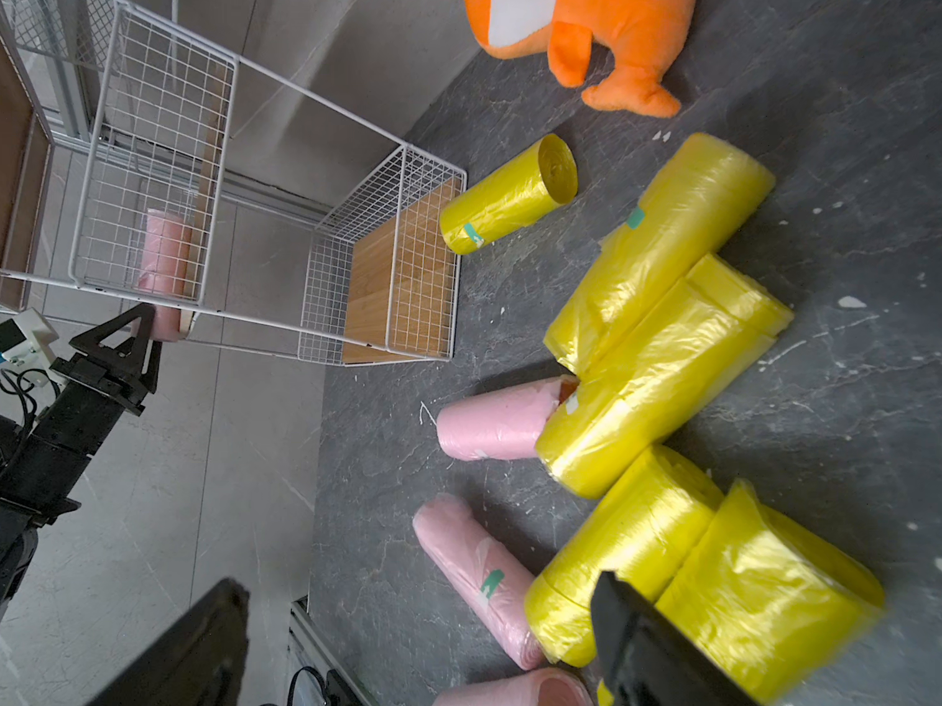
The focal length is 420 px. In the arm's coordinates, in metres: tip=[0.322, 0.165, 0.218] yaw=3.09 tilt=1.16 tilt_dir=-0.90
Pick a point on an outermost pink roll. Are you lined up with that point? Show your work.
Outermost pink roll: pixel (489, 577)
Going straight down, the gripper lands at: (737, 552)
Offset right in the picture ≈ -0.170 m
Offset up in the picture ≈ -0.032 m
Picture right, in the arm's axes = (cos(yaw), sin(yaw)) = (cos(3.09), sin(3.09)) = (-0.999, 0.052)
Picture up, in the arm's axes = (-sin(yaw), cos(yaw)) = (-0.052, -0.999)
Move = offset right * picture right + offset up * picture up = -0.170 * (-0.999, 0.052) + (-0.032) * (-0.052, -0.999) = (0.171, 0.023) m
Goal = tip + move = (0.322, 0.165) + (0.171, 0.023) = (0.493, 0.188) m
Distance to move = sqrt(0.171^2 + 0.023^2) = 0.173 m
Lined up (within 0.02 m)? 0.173 >= 0.02, so no
